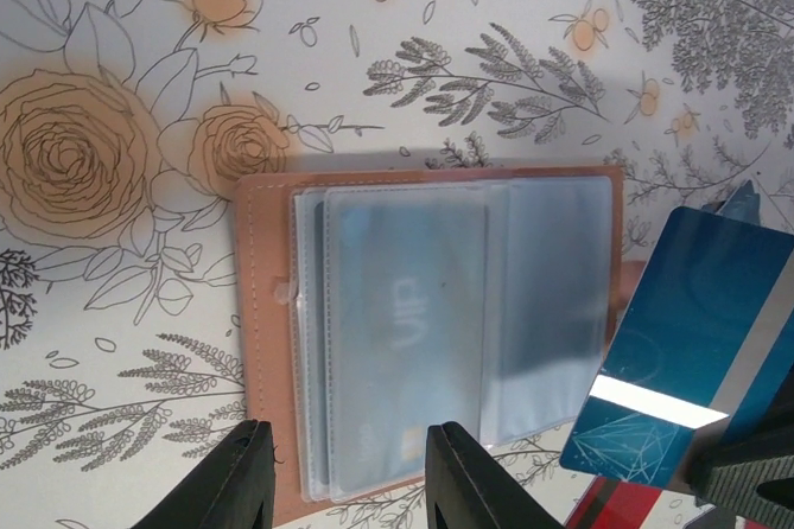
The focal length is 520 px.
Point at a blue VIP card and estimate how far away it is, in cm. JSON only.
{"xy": [741, 280], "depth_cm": 13.9}
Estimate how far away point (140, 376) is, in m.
0.14
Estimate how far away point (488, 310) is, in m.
0.17
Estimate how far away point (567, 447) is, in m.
0.16
